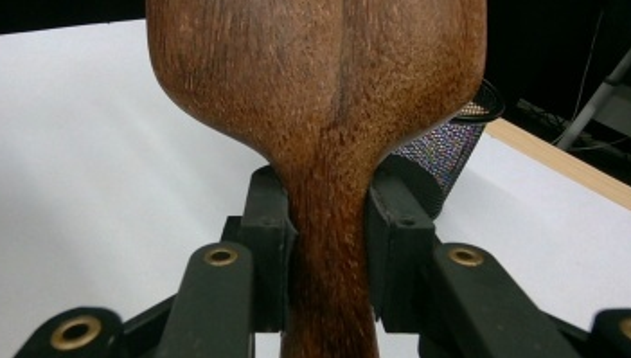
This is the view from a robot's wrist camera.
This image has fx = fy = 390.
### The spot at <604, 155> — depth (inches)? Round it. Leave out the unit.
69

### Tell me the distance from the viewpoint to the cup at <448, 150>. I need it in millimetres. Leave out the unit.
255

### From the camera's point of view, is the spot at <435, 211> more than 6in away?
yes

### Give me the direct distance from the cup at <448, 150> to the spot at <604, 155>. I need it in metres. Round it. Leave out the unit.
1.88

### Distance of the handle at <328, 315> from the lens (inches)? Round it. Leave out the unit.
3

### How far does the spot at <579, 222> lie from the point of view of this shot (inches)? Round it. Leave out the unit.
13

